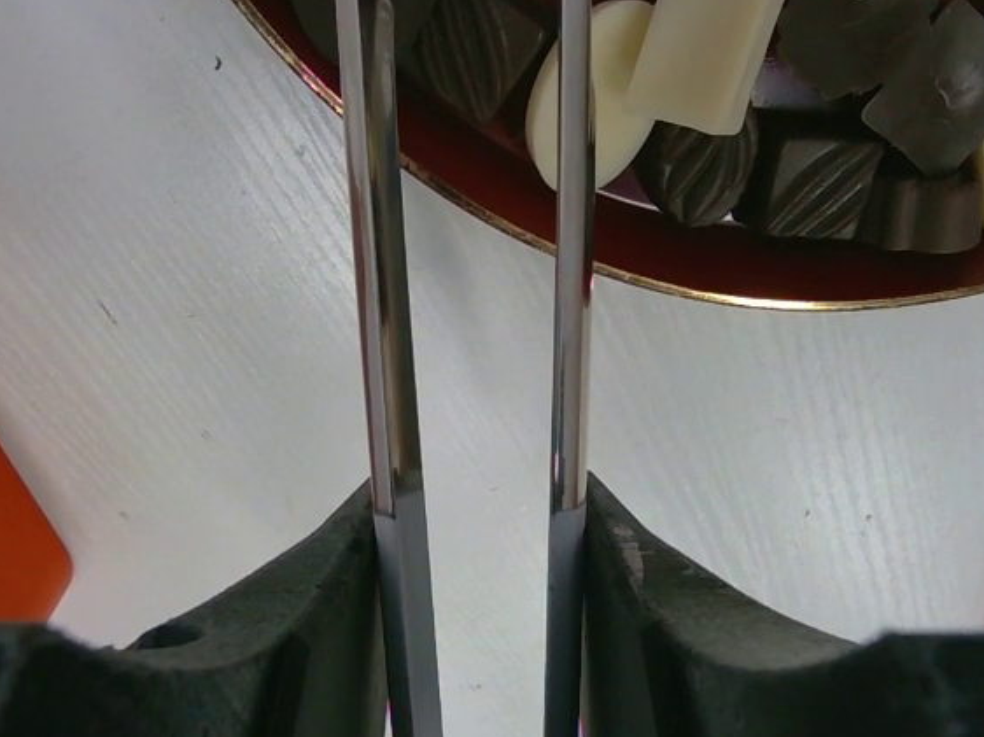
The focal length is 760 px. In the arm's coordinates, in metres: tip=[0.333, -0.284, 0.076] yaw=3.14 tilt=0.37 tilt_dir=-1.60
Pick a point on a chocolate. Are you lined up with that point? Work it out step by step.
Chocolate: at (711, 51)
Going straight down, the gripper lands at: (482, 339)
Error right in the picture ~ 0.044 m
Error up in the picture ~ 0.074 m
Picture right, in the arm's axes = (cos(yaw), sin(yaw)) = (cos(3.14), sin(3.14)) = (-1.000, 0.002)
Picture up, in the arm's axes = (-sin(yaw), cos(yaw)) = (-0.002, -1.000)
Move = error right * picture right + error up * picture up = 0.044 * (-1.000, 0.002) + 0.074 * (-0.002, -1.000) = (-0.044, -0.074) m
New position = tip + move = (0.333, -0.284) + (-0.044, -0.074) = (0.289, -0.358) m
Length of the move = sqrt((-0.044)**2 + (-0.074)**2) = 0.086 m
Lined up (within 0.02 m)? 0.086 >= 0.02, so no
